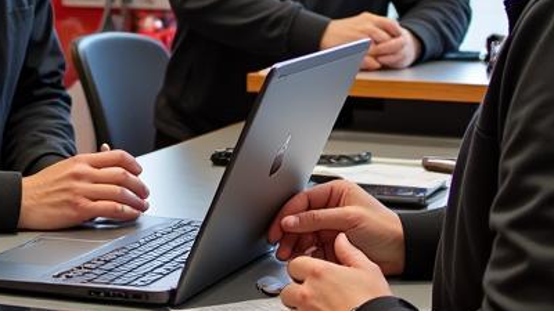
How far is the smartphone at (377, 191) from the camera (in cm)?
243.2
